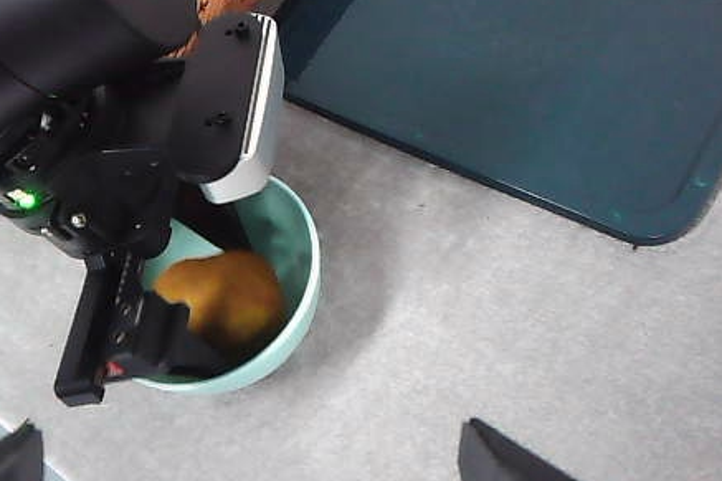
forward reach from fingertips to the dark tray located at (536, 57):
321 mm.
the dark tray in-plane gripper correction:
Right by 156 mm, then up by 31 mm.
